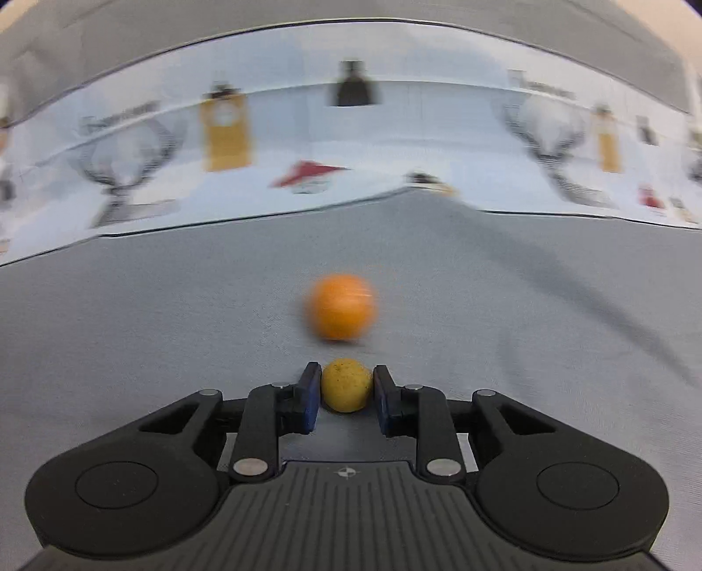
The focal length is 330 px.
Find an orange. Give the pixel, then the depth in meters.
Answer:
[342,307], 0.173 meters

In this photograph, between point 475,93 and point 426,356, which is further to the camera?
point 475,93

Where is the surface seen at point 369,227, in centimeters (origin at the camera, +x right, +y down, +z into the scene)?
(1.7, -5.6, 26.8)

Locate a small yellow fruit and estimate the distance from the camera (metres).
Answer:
[346, 384], 0.126 metres

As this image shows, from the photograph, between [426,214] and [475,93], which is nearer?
[426,214]

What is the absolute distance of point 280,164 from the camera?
366 mm

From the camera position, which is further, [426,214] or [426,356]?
[426,214]

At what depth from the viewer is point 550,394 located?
0.495 feet

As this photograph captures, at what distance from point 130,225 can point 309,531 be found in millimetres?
359

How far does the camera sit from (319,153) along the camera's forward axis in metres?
0.378

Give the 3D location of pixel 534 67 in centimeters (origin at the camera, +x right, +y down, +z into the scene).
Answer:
(27.5, -33.6, 34.1)

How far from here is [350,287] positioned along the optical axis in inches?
6.97

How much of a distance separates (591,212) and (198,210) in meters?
0.476

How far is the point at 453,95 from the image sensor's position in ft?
1.176

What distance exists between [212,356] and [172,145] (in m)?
0.332

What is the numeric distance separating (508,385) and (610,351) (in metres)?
0.093

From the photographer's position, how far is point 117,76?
0.933 feet

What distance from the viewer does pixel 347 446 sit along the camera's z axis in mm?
137

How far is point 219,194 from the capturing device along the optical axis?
1.084ft
